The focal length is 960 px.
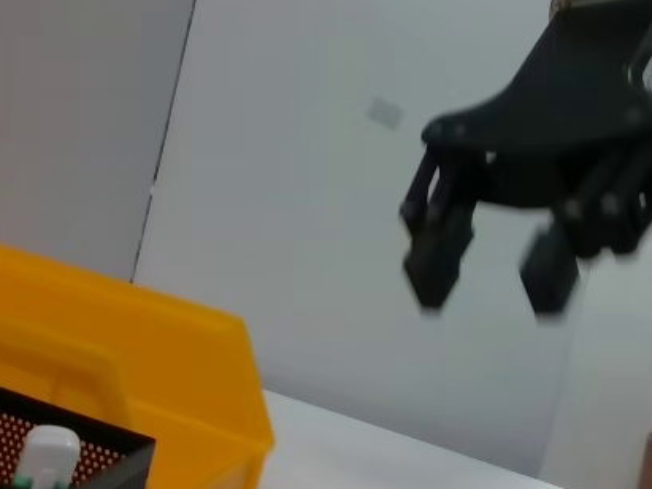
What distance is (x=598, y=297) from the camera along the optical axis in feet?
8.43

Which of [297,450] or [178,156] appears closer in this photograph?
[297,450]

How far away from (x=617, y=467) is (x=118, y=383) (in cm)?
239.7

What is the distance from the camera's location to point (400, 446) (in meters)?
0.78

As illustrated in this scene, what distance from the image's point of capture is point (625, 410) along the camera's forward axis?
8.425 ft

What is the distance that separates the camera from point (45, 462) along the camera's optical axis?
0.28 m

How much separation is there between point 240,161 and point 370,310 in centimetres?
18.2

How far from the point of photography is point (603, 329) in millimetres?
2571

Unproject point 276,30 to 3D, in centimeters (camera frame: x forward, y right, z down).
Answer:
(88.1, -4.5, -19.6)

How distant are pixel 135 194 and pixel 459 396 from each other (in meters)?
0.34

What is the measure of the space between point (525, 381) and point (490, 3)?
32.7 centimetres

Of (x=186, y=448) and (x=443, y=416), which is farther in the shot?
(x=443, y=416)

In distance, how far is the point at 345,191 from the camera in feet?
2.84

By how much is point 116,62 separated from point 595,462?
6.980 ft

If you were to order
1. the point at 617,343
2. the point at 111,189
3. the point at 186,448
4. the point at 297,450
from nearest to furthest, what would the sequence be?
the point at 186,448
the point at 297,450
the point at 111,189
the point at 617,343

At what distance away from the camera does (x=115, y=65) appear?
787mm

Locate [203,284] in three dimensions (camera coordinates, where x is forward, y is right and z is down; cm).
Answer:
(89.7, -11.3, 3.8)

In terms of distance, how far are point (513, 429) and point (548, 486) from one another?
0.07m

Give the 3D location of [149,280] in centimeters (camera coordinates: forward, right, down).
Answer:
(90.9, -16.5, 3.3)

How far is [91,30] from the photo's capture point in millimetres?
744

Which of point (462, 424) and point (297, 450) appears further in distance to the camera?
point (462, 424)

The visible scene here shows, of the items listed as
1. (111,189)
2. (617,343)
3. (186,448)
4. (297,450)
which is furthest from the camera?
(617,343)

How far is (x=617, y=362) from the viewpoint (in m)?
2.57
